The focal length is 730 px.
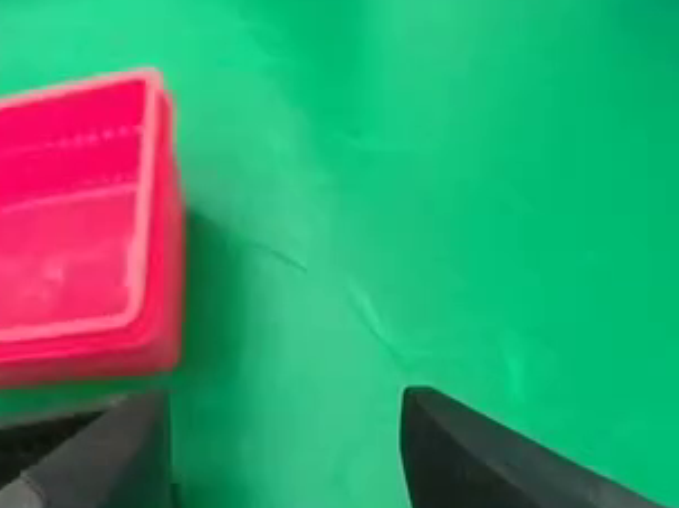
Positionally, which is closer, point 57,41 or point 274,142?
point 274,142

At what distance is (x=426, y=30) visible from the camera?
14.05 inches

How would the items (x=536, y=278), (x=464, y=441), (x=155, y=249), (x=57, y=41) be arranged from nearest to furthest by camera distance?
(x=464, y=441) → (x=155, y=249) → (x=536, y=278) → (x=57, y=41)

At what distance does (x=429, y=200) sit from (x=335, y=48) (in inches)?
3.97

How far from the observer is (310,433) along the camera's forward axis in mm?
269

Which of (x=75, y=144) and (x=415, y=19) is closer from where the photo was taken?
(x=75, y=144)

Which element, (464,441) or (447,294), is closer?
(464,441)

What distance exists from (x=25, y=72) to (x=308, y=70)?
16.7 cm

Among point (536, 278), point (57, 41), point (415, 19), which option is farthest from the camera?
point (57, 41)

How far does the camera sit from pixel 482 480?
0.267ft

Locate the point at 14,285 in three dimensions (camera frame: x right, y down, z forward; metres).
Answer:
(-0.146, 0.014, 0.308)

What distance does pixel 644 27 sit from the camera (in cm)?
33.4

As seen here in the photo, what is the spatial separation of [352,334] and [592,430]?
9.0 cm

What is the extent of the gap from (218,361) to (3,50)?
25.4cm

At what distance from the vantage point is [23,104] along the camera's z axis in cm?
28.4

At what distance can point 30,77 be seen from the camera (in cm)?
39.6

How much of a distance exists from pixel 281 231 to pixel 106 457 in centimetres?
24.1

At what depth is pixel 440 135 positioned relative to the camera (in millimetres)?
326

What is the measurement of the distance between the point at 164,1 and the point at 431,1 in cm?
14.6

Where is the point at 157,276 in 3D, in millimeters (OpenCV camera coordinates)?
(-64, 8, 250)

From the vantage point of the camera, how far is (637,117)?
1.027ft

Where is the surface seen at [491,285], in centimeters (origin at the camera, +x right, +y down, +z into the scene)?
(5.6, 1.2, 28.7)

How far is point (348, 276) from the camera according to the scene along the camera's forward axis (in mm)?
299
